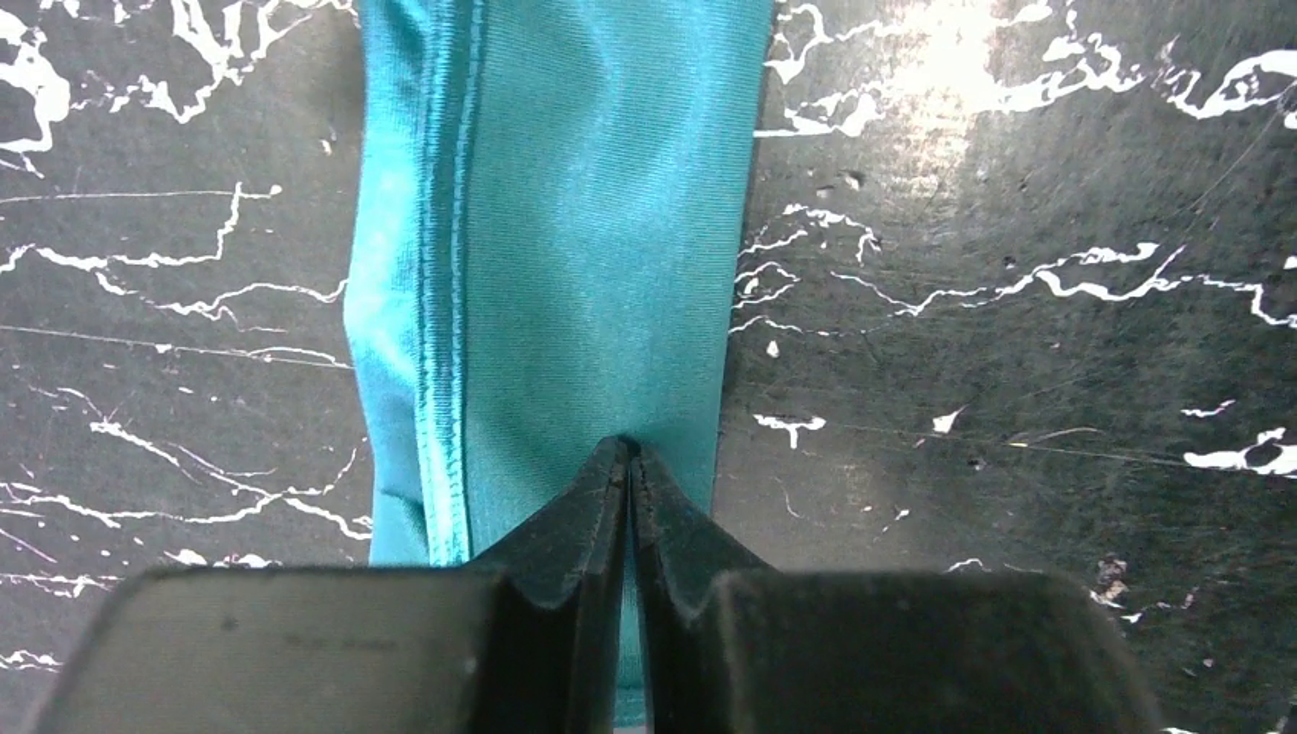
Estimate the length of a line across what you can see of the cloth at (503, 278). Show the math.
Physical span ≈ 8.6 cm
Edges: (351, 270), (731, 290)
Span in pixels = √((731 − 351)² + (290 − 270)²) = 381 px
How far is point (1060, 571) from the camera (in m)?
0.16
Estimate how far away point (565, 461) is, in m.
0.15
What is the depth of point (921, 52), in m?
0.13
